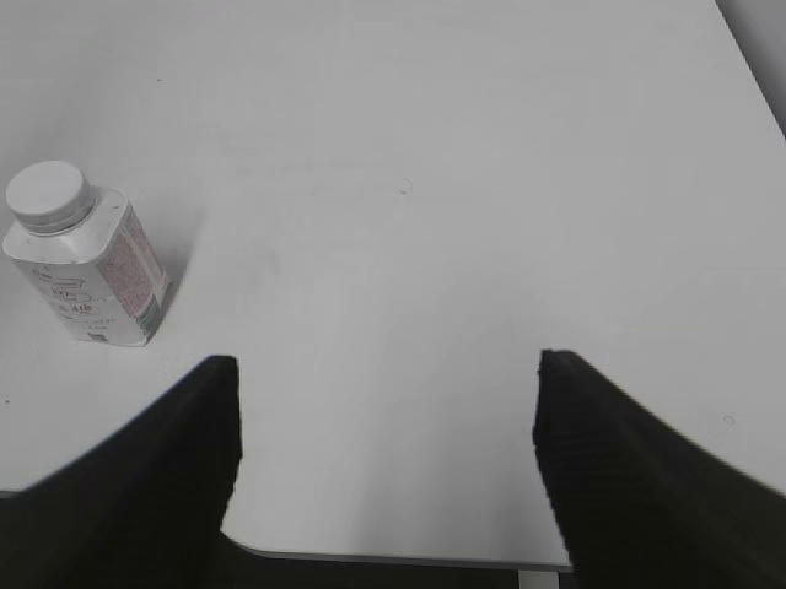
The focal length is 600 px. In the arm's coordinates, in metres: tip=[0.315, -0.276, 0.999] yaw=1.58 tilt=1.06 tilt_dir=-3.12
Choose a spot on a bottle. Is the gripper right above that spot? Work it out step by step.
Bottle: pixel (77, 242)
Going straight down, the gripper lands: below the picture
Gap right in the picture ≈ -0.167 m
Gap up in the picture ≈ 0.157 m
Picture right, in the arm's axes = (cos(yaw), sin(yaw)) = (cos(1.58), sin(1.58)) = (-0.009, 1.000)
Picture up, in the arm's axes = (-sin(yaw), cos(yaw)) = (-1.000, -0.009)
Move = gap right × picture right + gap up × picture up = -0.167 × (-0.009, 1.000) + 0.157 × (-1.000, -0.009) = (-0.155, -0.168) m
Goal = tip + move = (0.315, -0.276) + (-0.155, -0.168) = (0.160, -0.444) m
Length of the move = √((-0.155)² + (-0.168)²) = 0.229 m
Lined up (within 0.02 m)? 0.229 ≥ 0.02, so no
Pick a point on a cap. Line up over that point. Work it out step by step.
Cap: pixel (50, 196)
Going straight down, the gripper lands: below the picture
Gap right in the picture ≈ -0.172 m
Gap up in the picture ≈ 0.166 m
Picture right, in the arm's axes = (cos(yaw), sin(yaw)) = (cos(1.58), sin(1.58)) = (-0.009, 1.000)
Picture up, in the arm's axes = (-sin(yaw), cos(yaw)) = (-1.000, -0.009)
Move = gap right × picture right + gap up × picture up = -0.172 × (-0.009, 1.000) + 0.166 × (-1.000, -0.009) = (-0.164, -0.173) m
Goal = tip + move = (0.315, -0.276) + (-0.164, -0.173) = (0.151, -0.449) m
Length of the move = √((-0.164)² + (-0.173)²) = 0.238 m
Already lined up (within 0.02 m)? 0.238 ≥ 0.02, so no
